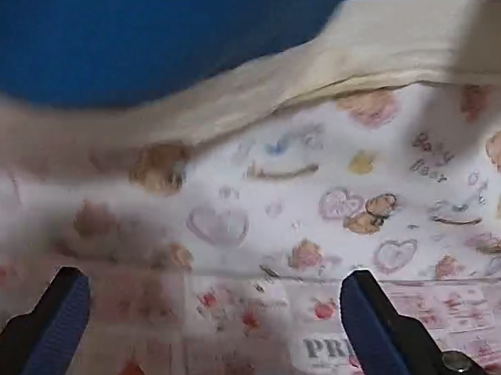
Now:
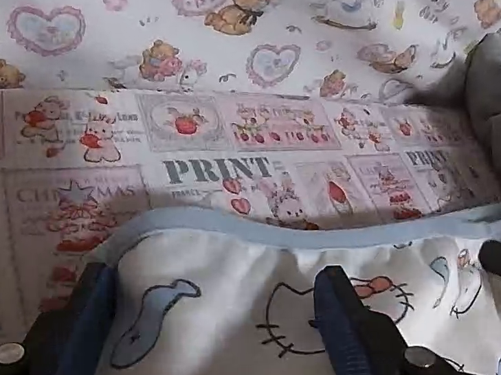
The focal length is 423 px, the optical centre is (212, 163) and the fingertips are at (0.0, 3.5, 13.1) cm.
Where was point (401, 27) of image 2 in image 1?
out of view
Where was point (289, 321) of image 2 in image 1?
out of view
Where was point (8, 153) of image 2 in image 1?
[187, 324]
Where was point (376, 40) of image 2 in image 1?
[481, 231]
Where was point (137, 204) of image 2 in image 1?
[282, 372]
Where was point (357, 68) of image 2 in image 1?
[466, 253]
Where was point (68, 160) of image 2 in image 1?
[232, 334]
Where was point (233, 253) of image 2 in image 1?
out of view
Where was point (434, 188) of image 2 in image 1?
out of view
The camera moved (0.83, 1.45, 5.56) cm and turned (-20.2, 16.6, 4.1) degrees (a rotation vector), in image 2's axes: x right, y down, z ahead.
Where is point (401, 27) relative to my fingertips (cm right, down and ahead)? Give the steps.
Same point in image 1: out of view, so can't triangulate
Depth ~ 24.2 cm
Right of the camera ~ 12.1 cm
Down from the camera ~ -8.7 cm
Offset = (right, down, depth) - fingertips = (12.1, -8.7, 24.2) - (0.0, 3.5, 13.1) = (12.1, -12.2, 11.1) cm
Between the fingers? no
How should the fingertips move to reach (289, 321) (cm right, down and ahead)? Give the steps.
Same point in image 1: out of view, so can't triangulate
Depth ~ 12.8 cm
Right of the camera ~ 2.5 cm
Down from the camera ~ 5.1 cm
Offset = (right, down, depth) - fingertips = (2.5, 5.1, 12.8) - (0.0, 3.5, 13.1) = (2.5, 1.6, -0.3) cm
Between the fingers? maybe
